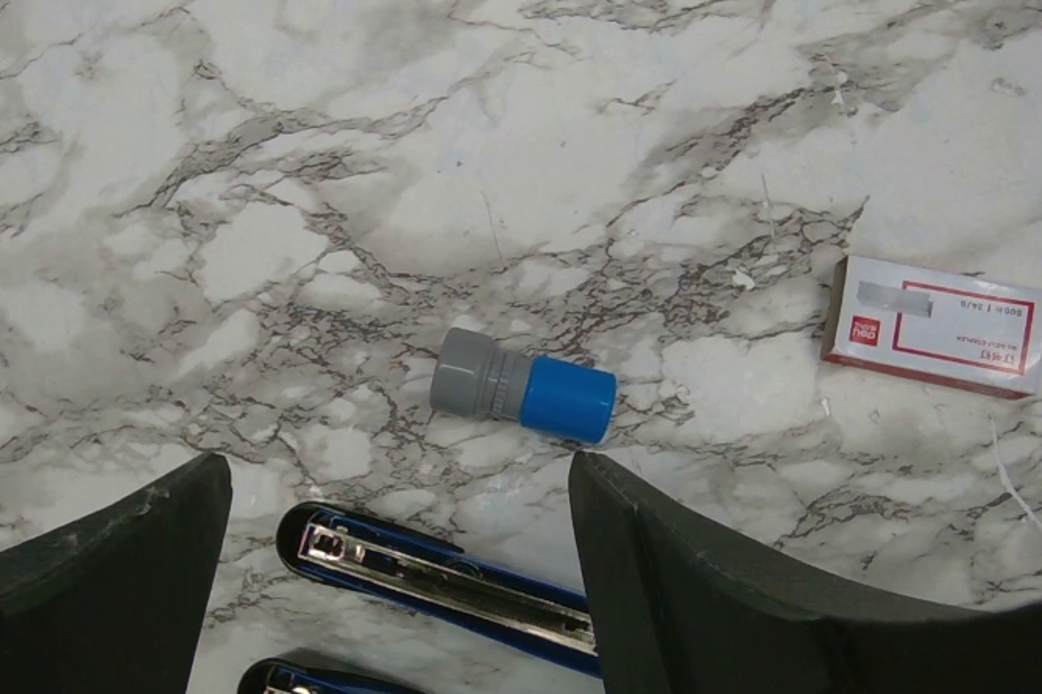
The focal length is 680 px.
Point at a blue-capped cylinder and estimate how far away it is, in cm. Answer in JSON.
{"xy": [551, 393], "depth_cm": 24.0}
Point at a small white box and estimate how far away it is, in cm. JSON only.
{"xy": [946, 328], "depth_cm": 24.1}
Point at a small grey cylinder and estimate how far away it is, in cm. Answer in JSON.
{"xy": [481, 373], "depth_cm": 24.2}
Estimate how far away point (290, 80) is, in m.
0.307
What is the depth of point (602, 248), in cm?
27.4
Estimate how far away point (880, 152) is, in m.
0.265
